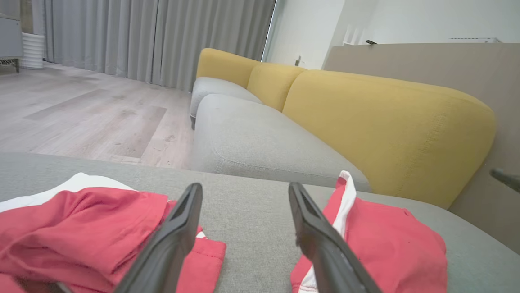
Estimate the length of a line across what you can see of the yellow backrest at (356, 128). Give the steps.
Physical size ≈ 109.9 cm
Endpoints: (283, 112), (485, 156)
Size in pixels = √((485 − 283)² + (156 − 112)²) = 207 px
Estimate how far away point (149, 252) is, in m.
0.07
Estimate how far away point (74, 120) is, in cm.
137.5
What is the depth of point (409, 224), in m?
0.30
